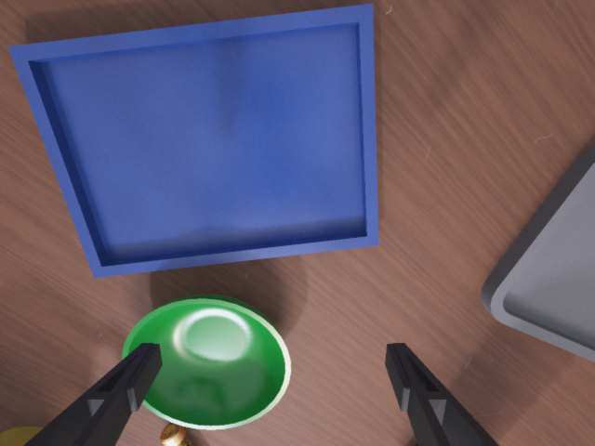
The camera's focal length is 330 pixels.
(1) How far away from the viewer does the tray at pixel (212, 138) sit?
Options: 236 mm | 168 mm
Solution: 168 mm
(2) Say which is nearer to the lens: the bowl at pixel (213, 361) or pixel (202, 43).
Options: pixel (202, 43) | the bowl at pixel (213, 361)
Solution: pixel (202, 43)
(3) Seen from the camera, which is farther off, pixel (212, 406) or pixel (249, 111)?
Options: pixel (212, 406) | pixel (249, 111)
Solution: pixel (212, 406)
